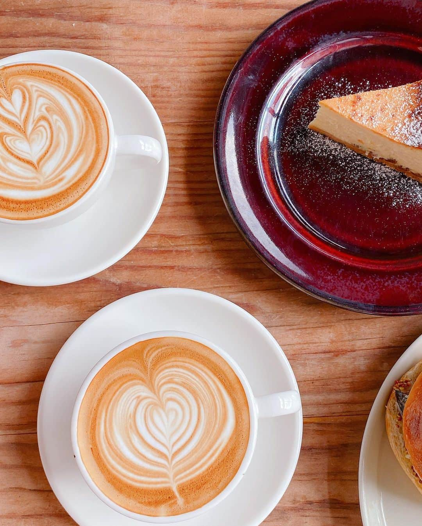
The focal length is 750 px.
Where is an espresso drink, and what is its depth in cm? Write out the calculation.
Position in the image: (164, 427)
Edge pixels: (126, 507), (200, 343)
Apparent span = √((200 - 126)² + (507 - 343)²) = 180 px
True span ≈ 10.2 cm
Distance from the camera = focal length × true span / apparent span = 750 × 10.2 / 180 = 42.5 cm
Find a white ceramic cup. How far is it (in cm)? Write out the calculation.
Position in the image: (254, 410)
Edge pixels: (74, 451), (300, 397)
Apparent span = √((300 - 74)² + (451 - 397)²) = 232 px
True span ≈ 13.0 cm
Distance from the camera = focal length × true span / apparent span = 750 × 13.0 / 232 = 42.0 cm
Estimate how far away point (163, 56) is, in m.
0.499
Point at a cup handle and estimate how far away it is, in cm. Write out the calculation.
Position in the image: (278, 404)
Edge pixels: (256, 408), (300, 399)
Apparent span = √((300 - 256)² + (408 - 399)²) = 45 px
True span ≈ 2.5 cm
Distance from the camera = focal length × true span / apparent span = 750 × 2.5 / 45 = 41.7 cm
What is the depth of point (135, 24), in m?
0.498
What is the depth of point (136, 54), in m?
0.498
